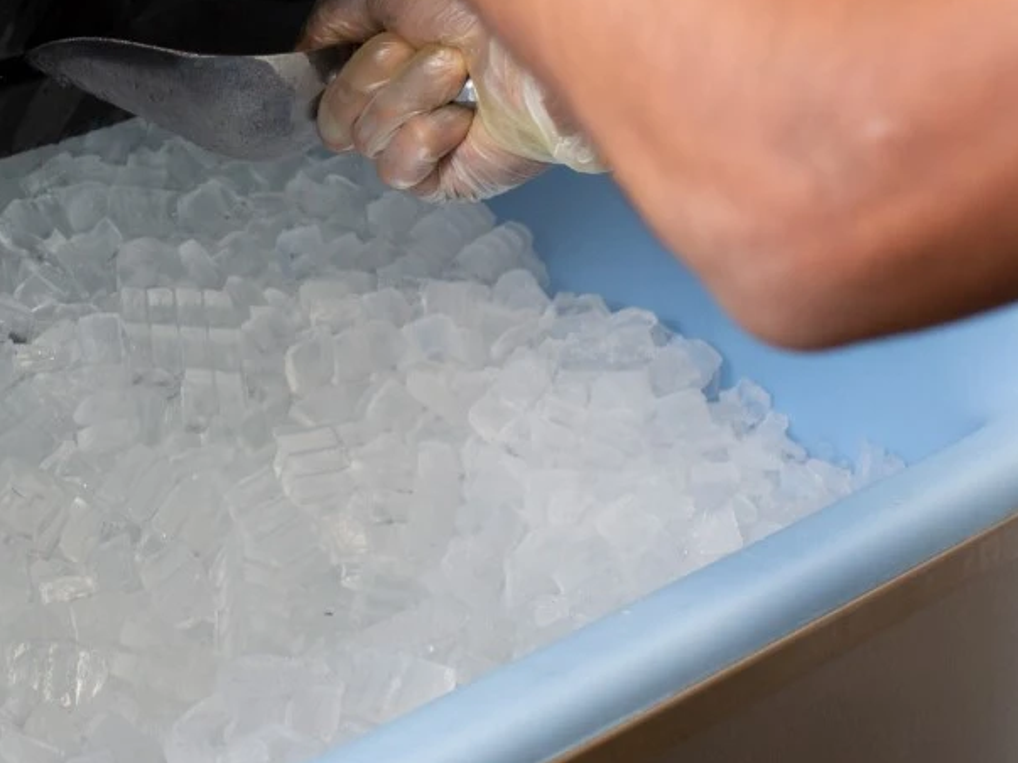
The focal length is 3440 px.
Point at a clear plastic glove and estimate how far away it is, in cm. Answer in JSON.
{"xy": [427, 88], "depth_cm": 157.7}
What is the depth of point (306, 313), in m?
1.664
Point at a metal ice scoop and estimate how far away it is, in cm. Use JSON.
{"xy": [208, 83], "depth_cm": 158.0}
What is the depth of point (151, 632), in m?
1.466
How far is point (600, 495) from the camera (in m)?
1.553
